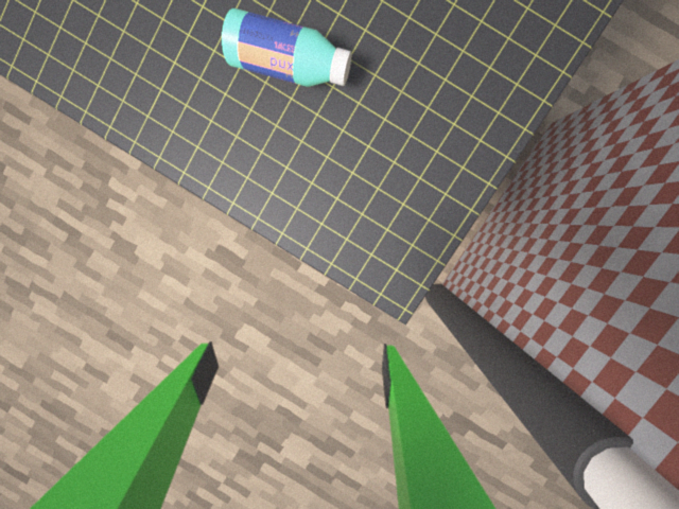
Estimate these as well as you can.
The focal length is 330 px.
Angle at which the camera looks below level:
83 deg
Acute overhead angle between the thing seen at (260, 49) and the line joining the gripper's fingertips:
16 deg
